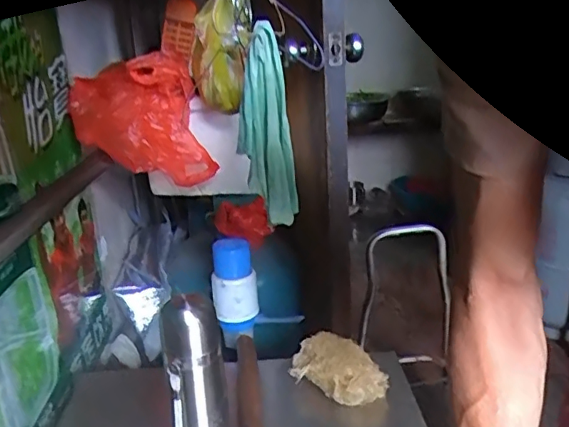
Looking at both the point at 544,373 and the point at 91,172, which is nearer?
the point at 544,373

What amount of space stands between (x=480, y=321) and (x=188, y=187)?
839 mm

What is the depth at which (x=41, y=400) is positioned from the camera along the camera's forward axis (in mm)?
848

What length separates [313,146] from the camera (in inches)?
46.56

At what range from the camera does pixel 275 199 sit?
93.3 centimetres

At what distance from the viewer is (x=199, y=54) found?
1.020m

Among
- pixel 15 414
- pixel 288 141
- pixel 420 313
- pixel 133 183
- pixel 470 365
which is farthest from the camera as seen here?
pixel 420 313

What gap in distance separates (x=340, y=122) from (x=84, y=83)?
52.1cm

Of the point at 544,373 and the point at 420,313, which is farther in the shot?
the point at 420,313

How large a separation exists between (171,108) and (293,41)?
0.914ft

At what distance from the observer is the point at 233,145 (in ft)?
3.643

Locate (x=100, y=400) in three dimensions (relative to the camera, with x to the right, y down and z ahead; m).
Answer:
(-0.281, 0.284, 0.830)

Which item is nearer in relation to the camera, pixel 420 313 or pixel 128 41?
pixel 128 41

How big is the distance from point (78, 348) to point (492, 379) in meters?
0.941

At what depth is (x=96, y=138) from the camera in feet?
3.516

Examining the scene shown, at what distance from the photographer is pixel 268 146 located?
927 millimetres

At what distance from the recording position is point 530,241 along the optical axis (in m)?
0.379

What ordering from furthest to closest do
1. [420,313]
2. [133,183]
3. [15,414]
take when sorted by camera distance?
1. [420,313]
2. [133,183]
3. [15,414]

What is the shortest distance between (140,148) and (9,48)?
0.278 metres

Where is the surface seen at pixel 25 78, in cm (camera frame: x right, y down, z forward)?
(-42.5, -22.1, 89.2)

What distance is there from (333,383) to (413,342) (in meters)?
1.297

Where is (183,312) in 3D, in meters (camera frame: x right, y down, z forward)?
(-0.107, 0.105, 0.580)

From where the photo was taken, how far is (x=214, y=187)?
1154mm
